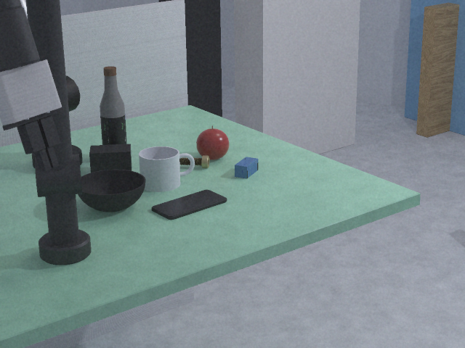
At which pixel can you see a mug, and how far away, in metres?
[162, 167], 1.968 metres

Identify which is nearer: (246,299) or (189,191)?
(189,191)

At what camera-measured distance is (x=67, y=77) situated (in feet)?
6.932

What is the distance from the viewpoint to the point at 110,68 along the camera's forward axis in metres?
2.106

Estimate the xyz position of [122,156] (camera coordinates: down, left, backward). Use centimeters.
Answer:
(-4.1, 25.6, -206.7)

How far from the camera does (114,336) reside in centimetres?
269.6

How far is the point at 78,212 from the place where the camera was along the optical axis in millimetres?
1884

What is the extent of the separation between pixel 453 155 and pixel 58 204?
288.3cm

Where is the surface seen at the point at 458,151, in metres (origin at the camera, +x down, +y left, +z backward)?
(-0.105, -1.070, -4.215)

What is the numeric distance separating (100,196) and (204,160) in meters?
0.355

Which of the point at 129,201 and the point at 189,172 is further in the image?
the point at 189,172

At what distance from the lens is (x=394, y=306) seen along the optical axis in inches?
112.10

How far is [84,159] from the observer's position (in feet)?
7.209

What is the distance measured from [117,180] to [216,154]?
0.288 meters

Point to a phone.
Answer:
[188,204]

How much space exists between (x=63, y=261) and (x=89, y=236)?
7.3 cm

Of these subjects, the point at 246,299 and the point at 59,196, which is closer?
the point at 59,196

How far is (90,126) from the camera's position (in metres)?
2.474

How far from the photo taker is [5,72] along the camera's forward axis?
1.090 m
